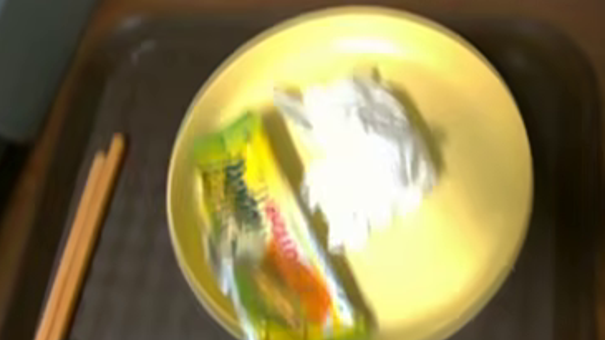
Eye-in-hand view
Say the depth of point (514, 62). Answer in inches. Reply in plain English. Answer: Measured from the camera, point (514, 62) is 11.5 inches away.
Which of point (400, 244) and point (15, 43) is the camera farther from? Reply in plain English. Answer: Of point (400, 244) and point (15, 43), the one with the larger depth is point (15, 43).
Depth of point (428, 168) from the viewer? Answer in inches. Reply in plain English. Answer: The distance from the camera to point (428, 168) is 10.8 inches.
